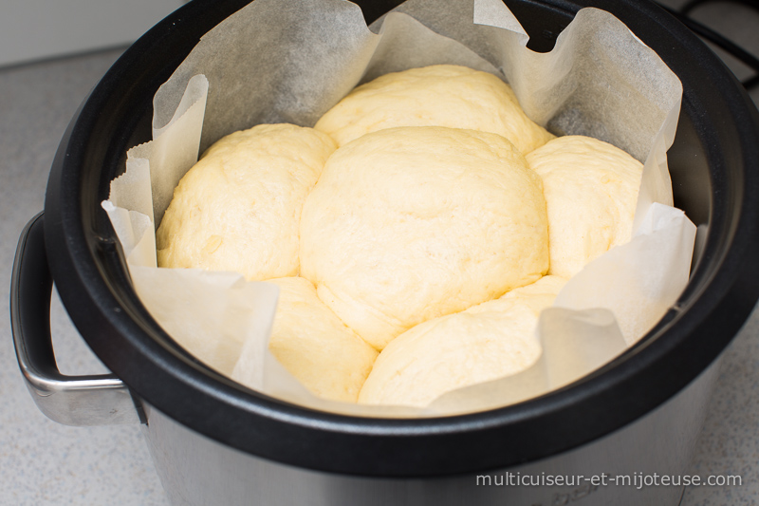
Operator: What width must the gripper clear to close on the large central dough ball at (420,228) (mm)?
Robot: roughly 107 mm
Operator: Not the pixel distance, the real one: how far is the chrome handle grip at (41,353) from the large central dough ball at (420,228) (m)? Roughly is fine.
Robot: approx 0.16 m
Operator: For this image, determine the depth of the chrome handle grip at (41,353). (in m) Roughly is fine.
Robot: It's about 0.39 m away.
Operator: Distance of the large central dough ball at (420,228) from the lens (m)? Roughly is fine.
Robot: 0.43 m from the camera.
